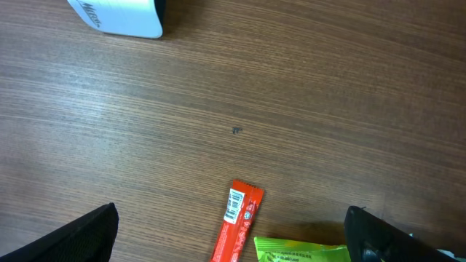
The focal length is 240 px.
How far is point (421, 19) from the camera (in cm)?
27.1
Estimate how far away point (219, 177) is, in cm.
25.9
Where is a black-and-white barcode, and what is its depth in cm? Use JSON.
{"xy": [237, 196], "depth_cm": 24.8}
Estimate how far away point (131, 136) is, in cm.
26.4
